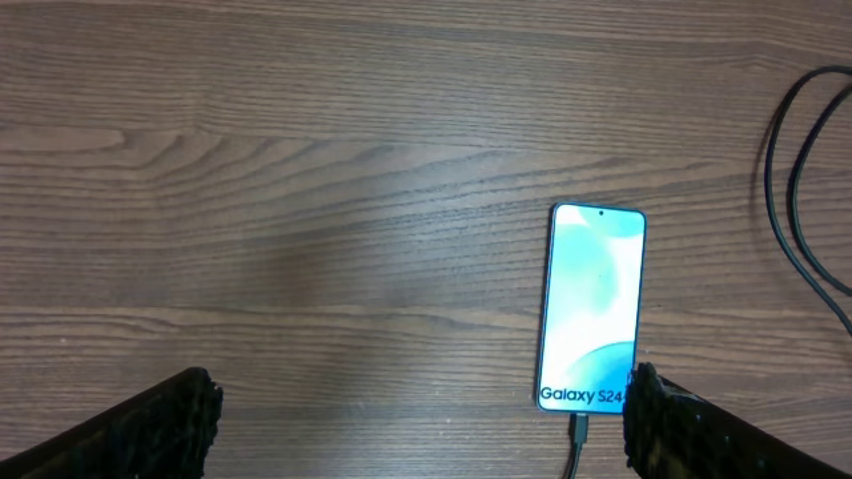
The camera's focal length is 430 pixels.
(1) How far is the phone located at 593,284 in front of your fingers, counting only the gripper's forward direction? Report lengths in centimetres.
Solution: It's 21 cm.
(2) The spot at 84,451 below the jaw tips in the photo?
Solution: Yes.
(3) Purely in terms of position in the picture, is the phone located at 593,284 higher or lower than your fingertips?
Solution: In the picture, the phone located at 593,284 appears higher than the fingertips.
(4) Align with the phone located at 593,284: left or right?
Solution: Right, I think.
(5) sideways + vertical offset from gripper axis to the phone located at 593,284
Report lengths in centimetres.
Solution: Move the gripper 13 cm to the right and 10 cm down.
